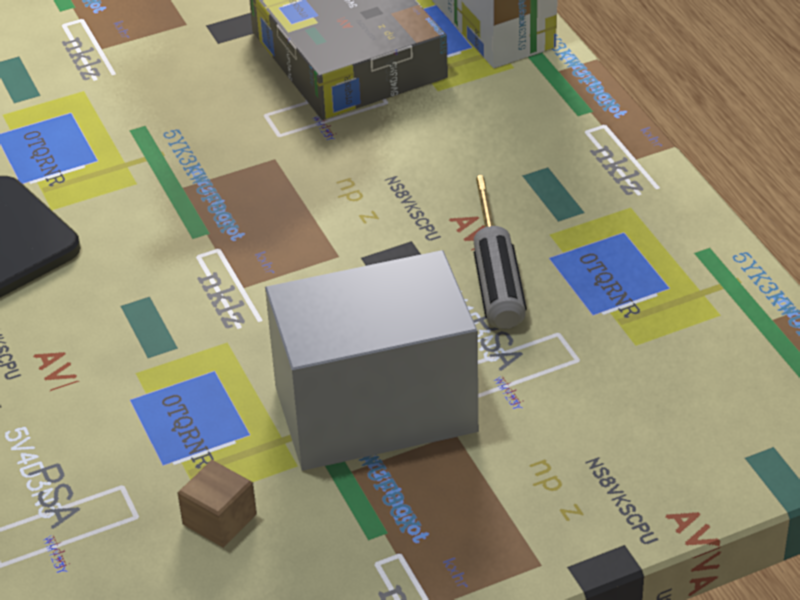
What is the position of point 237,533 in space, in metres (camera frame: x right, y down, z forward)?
(-0.064, 0.093, 0.826)

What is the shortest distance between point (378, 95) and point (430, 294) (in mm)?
211

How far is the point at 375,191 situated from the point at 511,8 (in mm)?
122

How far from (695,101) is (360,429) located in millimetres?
1523

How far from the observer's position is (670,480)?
2.758 feet

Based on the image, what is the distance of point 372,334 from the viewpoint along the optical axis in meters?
0.822

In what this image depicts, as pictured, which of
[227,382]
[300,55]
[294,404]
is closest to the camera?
[294,404]

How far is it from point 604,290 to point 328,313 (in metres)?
0.150

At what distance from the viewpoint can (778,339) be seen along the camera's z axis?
0.897m

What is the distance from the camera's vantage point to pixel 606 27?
240.7cm

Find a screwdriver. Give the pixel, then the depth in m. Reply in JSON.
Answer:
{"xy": [497, 270], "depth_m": 0.909}

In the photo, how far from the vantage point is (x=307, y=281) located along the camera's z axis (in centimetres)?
84.5

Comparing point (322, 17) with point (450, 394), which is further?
point (322, 17)

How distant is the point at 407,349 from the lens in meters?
0.819

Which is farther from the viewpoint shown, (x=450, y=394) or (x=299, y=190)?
(x=299, y=190)

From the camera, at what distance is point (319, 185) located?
98.2 centimetres

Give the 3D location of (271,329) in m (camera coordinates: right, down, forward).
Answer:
(-0.053, 0.012, 0.853)

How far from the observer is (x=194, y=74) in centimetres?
104.8
